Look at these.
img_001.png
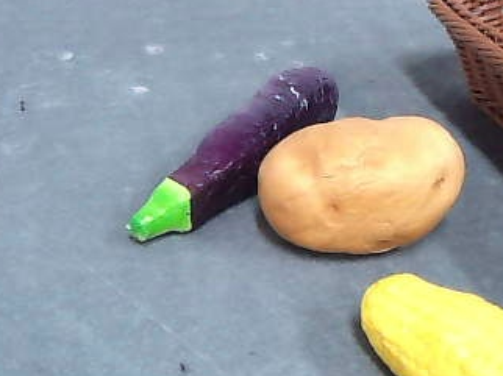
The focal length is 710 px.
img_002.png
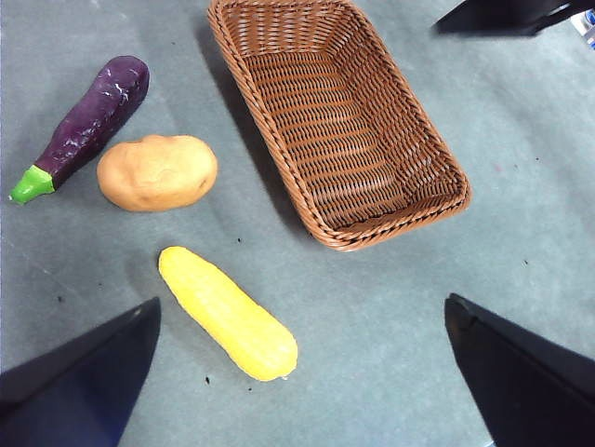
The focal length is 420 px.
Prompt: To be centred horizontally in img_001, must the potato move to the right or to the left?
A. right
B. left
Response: B

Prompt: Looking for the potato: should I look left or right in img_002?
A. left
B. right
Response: A

